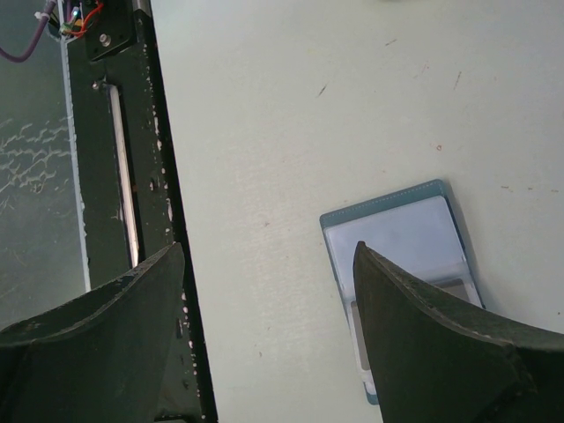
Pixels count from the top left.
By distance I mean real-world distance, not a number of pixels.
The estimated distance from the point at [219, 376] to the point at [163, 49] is 35.6 centimetres.
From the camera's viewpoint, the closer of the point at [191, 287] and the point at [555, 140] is the point at [555, 140].
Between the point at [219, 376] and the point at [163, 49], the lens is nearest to the point at [219, 376].
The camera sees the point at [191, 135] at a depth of 39.9 centimetres.
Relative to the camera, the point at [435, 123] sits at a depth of 31.4 centimetres.
